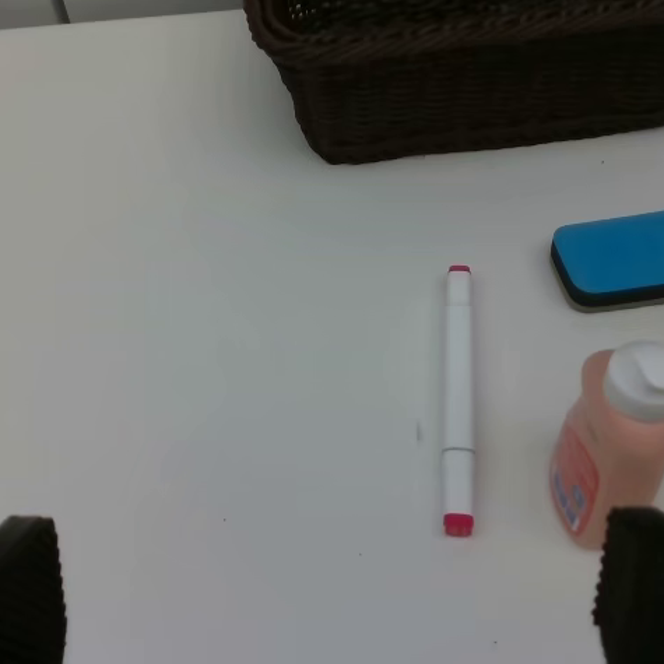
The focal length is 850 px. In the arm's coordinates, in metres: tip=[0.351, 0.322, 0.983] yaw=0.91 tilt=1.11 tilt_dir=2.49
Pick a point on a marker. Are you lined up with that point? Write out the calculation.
Marker: at (457, 399)
Going straight down, the gripper lands: below the picture
Offset right in the picture ≈ 0.067 m
Offset up in the picture ≈ 0.183 m
Picture right, in the arm's axes = (cos(yaw), sin(yaw)) = (cos(0.91), sin(0.91)) = (0.614, 0.790)
Picture up, in the arm's axes = (-sin(yaw), cos(yaw)) = (-0.790, 0.614)
Move = offset right × picture right + offset up × picture up = 0.067 × (0.614, 0.790) + 0.183 × (-0.790, 0.614) = (-0.103, 0.165) m
Goal = tip + move = (0.351, 0.322) + (-0.103, 0.165) = (0.248, 0.487) m
Distance to move = √((-0.103)² + 0.165²) = 0.195 m
Lined up (within 0.02 m)? 0.195 ≥ 0.02, so no
